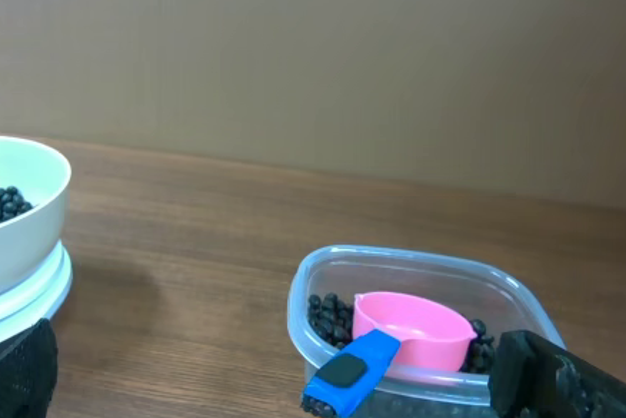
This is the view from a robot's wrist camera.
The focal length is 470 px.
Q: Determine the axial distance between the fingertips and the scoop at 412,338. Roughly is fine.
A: 0.13 metres
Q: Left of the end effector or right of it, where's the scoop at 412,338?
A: Right
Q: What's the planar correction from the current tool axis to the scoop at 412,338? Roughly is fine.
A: Right: 0.07 metres / down: 0.12 metres
